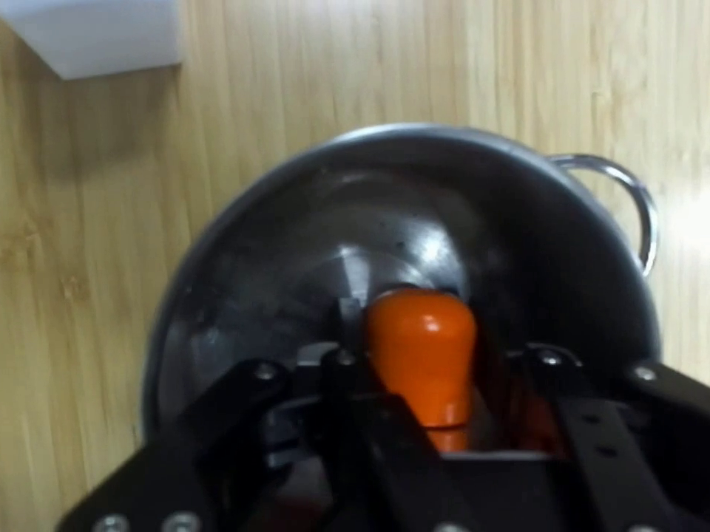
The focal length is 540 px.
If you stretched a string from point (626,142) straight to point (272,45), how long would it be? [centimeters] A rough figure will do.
Approximately 12 cm.

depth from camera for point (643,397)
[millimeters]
Approximately 119 mm.

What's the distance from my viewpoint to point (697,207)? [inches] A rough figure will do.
Approximately 8 in.

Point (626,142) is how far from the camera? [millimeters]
Approximately 191 mm.

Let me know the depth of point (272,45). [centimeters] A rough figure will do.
Approximately 16 cm.

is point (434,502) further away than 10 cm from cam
No.

